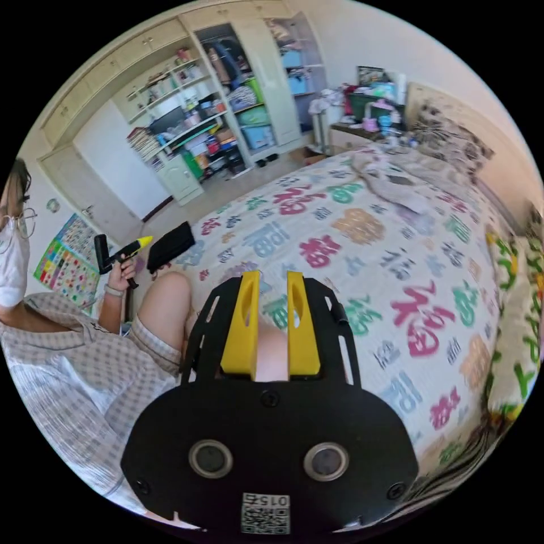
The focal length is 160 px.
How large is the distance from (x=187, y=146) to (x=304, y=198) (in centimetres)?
242.1

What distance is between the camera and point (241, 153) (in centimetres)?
201.9

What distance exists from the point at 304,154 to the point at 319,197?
5.430 feet

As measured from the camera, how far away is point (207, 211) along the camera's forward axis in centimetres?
196.2

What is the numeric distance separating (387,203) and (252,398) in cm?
91.9

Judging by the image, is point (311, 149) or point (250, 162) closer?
point (311, 149)

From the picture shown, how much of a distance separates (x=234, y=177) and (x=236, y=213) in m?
1.875

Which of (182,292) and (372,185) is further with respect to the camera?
(372,185)

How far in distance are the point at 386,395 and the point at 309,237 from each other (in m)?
0.634

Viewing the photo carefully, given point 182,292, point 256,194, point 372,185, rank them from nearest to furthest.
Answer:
point 182,292 < point 372,185 < point 256,194

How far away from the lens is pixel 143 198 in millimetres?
2236

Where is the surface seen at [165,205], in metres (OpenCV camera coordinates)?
(-2.182, -1.433, 2.651)

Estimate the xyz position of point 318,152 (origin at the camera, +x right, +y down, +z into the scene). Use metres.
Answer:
(0.610, -1.604, 1.656)

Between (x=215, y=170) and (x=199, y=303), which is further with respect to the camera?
(x=215, y=170)

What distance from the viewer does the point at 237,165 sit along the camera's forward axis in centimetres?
213.5

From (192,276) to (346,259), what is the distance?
0.687m

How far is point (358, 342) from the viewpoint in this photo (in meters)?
0.406

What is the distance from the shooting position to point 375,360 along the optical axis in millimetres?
370

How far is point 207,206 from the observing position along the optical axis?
2053 millimetres

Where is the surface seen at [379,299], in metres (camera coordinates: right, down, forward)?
(0.354, 0.077, 0.447)

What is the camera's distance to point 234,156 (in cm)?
199.6

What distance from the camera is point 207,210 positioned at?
1.978 m

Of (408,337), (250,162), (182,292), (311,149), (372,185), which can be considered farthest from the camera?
(250,162)
